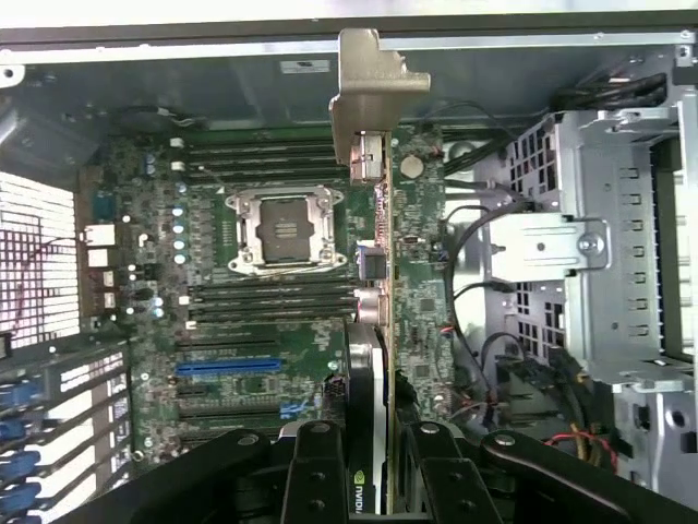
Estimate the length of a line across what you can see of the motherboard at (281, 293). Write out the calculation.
Actual span: about 30.2 cm
Edge pixels: (88, 302), (442, 287)
Span in pixels = sqrt((442 - 88)^2 + (302 - 287)^2) = 354 px
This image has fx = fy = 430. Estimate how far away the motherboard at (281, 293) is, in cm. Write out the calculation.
Distance from the camera = focal length * actual span / span in pixels = 430 * 30.2 / 354 = 36.7 cm
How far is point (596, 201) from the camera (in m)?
0.307
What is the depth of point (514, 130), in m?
0.381
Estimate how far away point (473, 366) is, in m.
0.386
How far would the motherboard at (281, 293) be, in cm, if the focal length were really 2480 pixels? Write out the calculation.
Distance from the camera = focal length * actual span / span in pixels = 2480 * 30.2 / 354 = 211.6 cm
